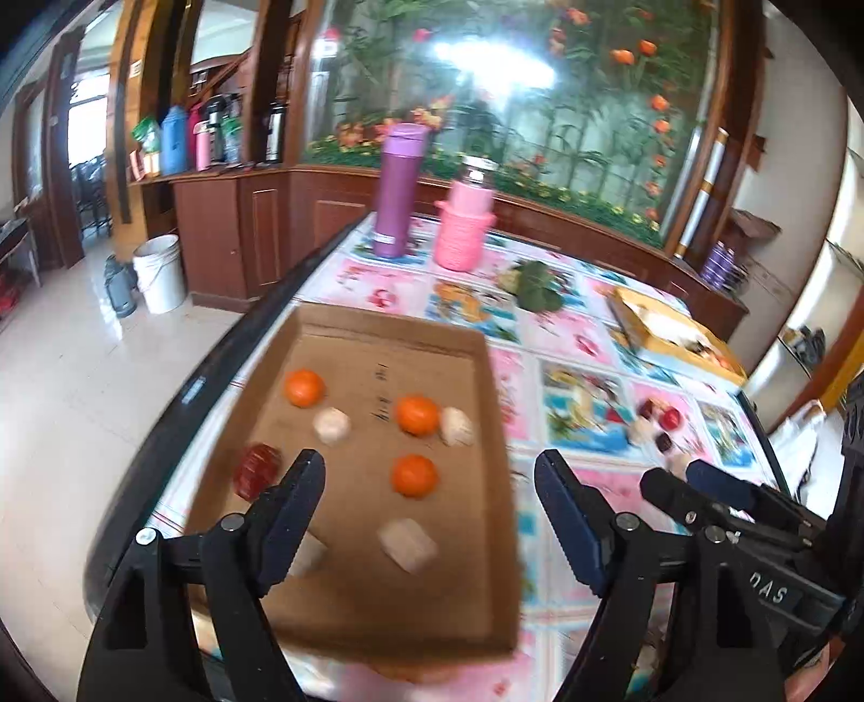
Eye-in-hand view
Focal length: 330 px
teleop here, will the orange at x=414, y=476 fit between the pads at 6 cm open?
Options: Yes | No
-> Yes
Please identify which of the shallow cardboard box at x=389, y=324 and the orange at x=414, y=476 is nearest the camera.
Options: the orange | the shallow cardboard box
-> the orange
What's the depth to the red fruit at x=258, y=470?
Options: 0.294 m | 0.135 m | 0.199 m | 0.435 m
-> 0.199 m
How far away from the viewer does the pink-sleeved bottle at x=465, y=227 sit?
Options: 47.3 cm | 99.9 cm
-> 47.3 cm
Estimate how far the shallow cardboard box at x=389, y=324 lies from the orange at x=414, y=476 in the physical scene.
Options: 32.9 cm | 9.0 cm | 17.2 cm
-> 17.2 cm
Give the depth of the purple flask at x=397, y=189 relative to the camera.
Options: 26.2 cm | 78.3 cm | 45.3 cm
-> 45.3 cm
